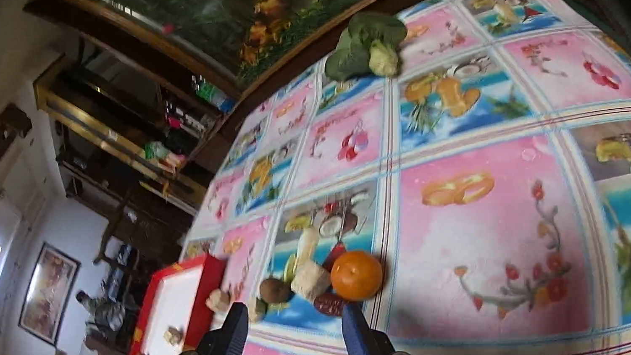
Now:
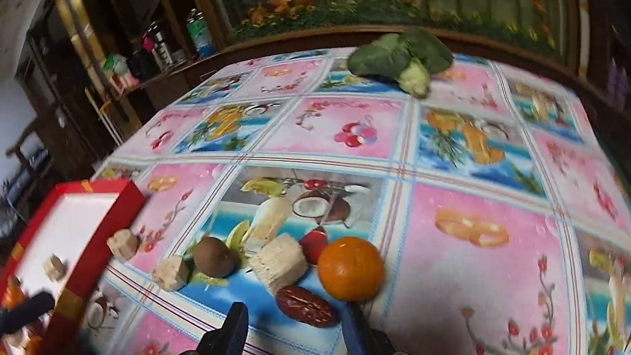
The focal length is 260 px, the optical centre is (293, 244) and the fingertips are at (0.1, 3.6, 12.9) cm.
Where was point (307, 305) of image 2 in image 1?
[331, 304]
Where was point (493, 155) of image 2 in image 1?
[469, 98]
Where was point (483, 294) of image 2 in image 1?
[474, 249]
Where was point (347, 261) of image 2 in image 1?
[346, 273]
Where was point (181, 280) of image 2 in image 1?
[260, 313]
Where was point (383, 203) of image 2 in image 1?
[379, 201]
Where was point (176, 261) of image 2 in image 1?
[254, 301]
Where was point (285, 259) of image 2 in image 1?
[310, 277]
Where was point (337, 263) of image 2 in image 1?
[340, 275]
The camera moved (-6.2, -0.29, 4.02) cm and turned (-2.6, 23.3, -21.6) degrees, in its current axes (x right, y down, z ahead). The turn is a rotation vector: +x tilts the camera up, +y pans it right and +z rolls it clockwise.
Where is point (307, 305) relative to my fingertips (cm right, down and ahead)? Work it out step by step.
Match in image 1: (331, 304)
Lens distortion: small
Corrected for the turn = (331, 304) rotated by (2.6, -23.3, 21.6) degrees = (202, 284)
Disparity in x = 202 - 307 = -105 px
Pixels from centre = 202 - 293 = -91 px
Depth = (focal length · move right - pixels from centre · move ahead) / disparity = (260 · (-6.2) - (-91) · 4.02) / (-105) = (-1612 - (-365.82)) / (-105) = -1246.18 / (-105) = 11.9 cm
Right of the camera = (x - centre x) · depth / focal length = (307 - 293) · 11.9 / 260 = 0.6 cm
Down from the camera = (y - centre y) · depth / focal length = (305 - 244) · 11.9 / 260 = 2.8 cm
From the fingertips = (right, down, depth) - fingertips = (0.6, 2.8, 11.9) - (0.1, 3.6, 12.9) = (0.5, -0.8, -1.0) cm
Would closing now pinch that exact spot? maybe
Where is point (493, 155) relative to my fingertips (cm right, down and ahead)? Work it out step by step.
Match in image 1: (469, 98)
Lens distortion: large, but it has little effect on this depth
Corrected for the turn = (469, 98) rotated by (2.6, -23.3, 21.6) degrees = (380, 157)
Disparity in x = 380 - 493 = -113 px
Pixels from centre = 380 - 293 = 87 px
Depth = (focal length · move right - pixels from centre · move ahead) / disparity = (260 · (-6.2) - 87 · 4.02) / (-113) = (-1612 - 349.74) / (-113) = -1961.74 / (-113) = 17.4 cm
Right of the camera ≈ 18.4 cm
Down from the camera ≈ -8.2 cm
From the fingertips = (right, down, depth) - fingertips = (18.4, -8.2, 17.4) - (0.1, 3.6, 12.9) = (18.3, -11.8, 4.5) cm
Would closing now pinch that exact spot? no
